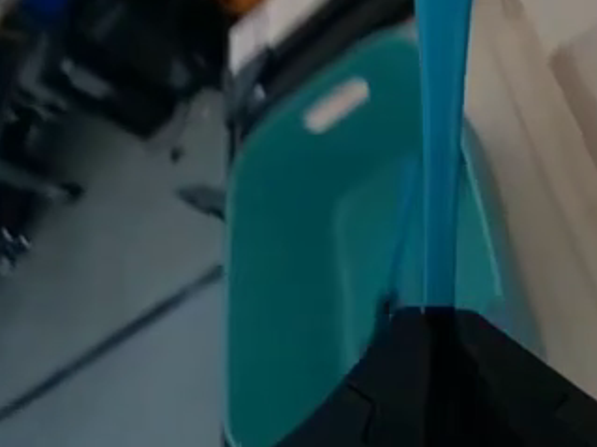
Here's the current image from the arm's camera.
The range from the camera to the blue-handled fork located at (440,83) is 9 centimeters.
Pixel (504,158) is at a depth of 33 centimeters.
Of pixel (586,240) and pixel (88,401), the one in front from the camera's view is pixel (586,240).
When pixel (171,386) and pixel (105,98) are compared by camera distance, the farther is pixel (105,98).
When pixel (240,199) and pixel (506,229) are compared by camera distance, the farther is pixel (240,199).
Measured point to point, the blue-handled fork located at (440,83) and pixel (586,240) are 21 centimeters apart.
